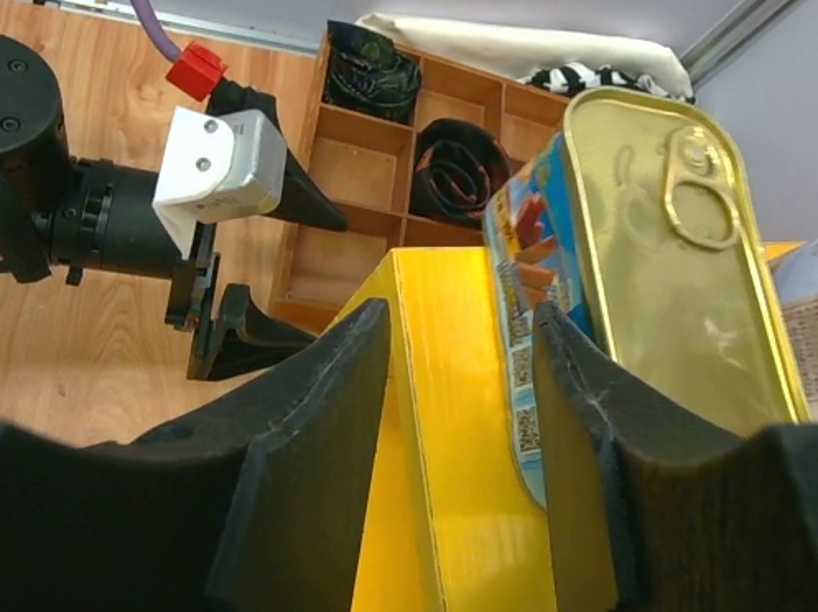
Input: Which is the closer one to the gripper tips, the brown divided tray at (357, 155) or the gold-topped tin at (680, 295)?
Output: gold-topped tin
